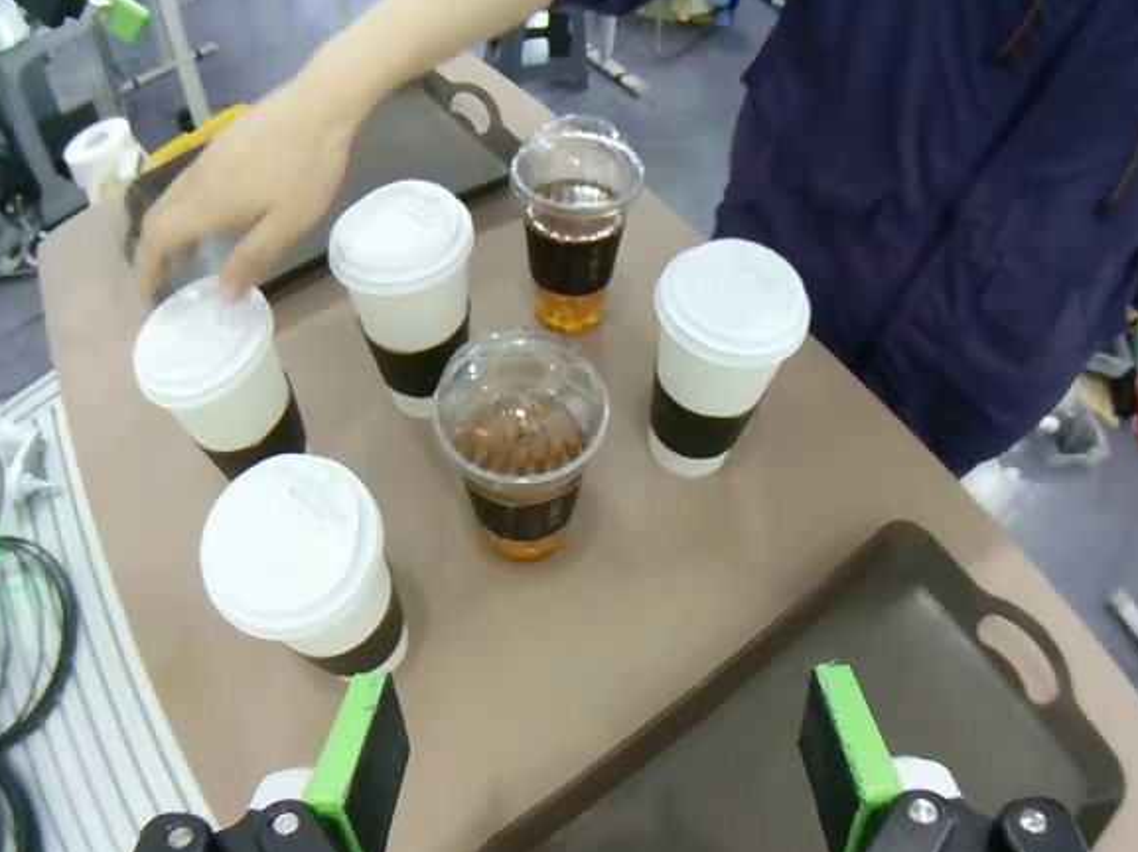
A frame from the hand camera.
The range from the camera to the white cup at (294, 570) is 11.4 in.
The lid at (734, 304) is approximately 3.4 in in width.
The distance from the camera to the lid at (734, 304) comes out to 15.2 in.
